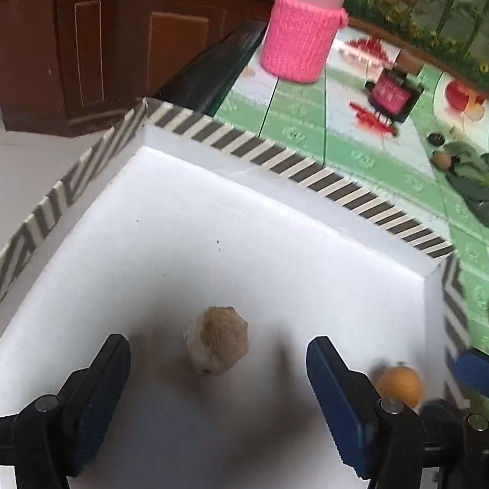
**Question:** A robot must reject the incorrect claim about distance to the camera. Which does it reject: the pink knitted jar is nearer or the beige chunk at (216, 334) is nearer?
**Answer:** The pink knitted jar is nearer

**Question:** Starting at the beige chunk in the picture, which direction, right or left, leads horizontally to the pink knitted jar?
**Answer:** Right

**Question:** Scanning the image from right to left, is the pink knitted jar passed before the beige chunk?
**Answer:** Yes

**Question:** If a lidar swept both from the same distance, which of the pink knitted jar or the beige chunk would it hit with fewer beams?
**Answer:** The beige chunk

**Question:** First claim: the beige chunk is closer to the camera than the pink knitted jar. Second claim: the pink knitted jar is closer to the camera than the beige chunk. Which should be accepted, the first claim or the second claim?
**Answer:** The first claim

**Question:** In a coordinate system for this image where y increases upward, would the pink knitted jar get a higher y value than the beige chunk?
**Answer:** Yes

